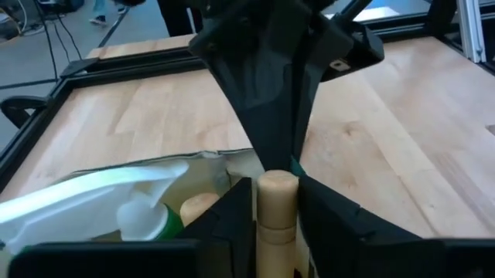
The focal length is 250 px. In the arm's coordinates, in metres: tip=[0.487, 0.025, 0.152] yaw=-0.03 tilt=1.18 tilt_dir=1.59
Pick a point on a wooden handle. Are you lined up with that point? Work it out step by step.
Wooden handle: at (276, 205)
Going straight down, the gripper lands at: (272, 185)
Gap right in the image ~ 0.000 m
Gap up in the image ~ -0.013 m
Image right, in the arm's axes = (cos(yaw), sin(yaw)) = (cos(-0.03), sin(-0.03)) = (1.000, -0.030)
Image up, in the arm's axes = (-sin(yaw), cos(yaw)) = (0.030, 1.000)
Move = gap right * image right + gap up * image up = 0.000 * (1.000, -0.030) + (-0.013) * (0.030, 1.000) = (0.000, -0.013) m
Target = tip + move = (0.487, 0.025) + (0.000, -0.013) = (0.487, 0.012) m
Length of the move = sqrt(0.000**2 + (-0.013)**2) = 0.013 m
Lined up (within 0.02 m)? 0.013 < 0.02, so yes
